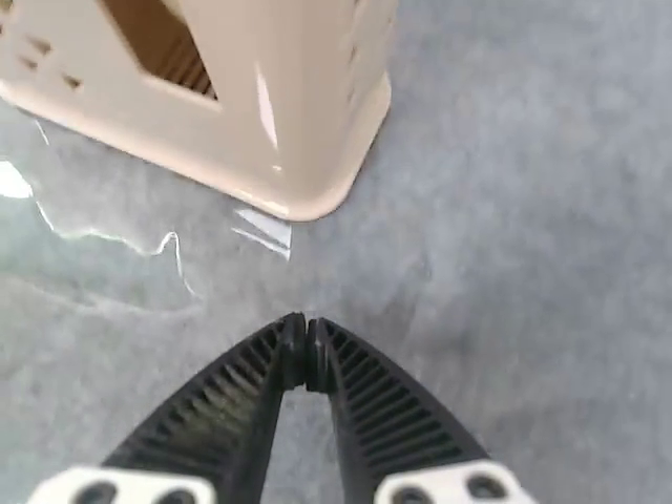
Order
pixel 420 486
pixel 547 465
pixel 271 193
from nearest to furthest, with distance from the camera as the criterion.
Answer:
pixel 420 486
pixel 547 465
pixel 271 193

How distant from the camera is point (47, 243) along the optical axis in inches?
6.40

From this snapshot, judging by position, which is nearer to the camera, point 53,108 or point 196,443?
point 196,443

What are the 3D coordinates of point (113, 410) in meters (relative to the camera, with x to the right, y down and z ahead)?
(-0.072, 0.049, 0.147)

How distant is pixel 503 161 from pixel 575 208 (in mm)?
31

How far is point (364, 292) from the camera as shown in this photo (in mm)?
160

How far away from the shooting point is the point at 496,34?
19.3cm

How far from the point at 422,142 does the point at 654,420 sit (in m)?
0.120

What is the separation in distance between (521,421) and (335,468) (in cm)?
5.9

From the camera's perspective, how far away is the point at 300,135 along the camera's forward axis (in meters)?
0.129

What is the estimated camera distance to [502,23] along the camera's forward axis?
0.639 ft

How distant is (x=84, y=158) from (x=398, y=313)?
0.126m

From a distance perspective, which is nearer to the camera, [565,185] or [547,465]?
[547,465]

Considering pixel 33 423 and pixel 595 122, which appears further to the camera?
pixel 595 122

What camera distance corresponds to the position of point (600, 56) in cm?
19.1

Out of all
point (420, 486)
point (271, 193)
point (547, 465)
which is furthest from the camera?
point (271, 193)

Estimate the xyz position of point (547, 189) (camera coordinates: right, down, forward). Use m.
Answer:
(0.073, -0.023, 0.172)

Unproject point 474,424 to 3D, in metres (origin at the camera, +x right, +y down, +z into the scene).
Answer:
(0.040, 0.054, 0.148)

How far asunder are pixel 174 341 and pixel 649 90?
200mm

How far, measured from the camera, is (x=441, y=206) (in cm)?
16.9

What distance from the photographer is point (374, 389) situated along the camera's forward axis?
0.331ft

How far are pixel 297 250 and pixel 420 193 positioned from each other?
49mm

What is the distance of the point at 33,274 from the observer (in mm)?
159
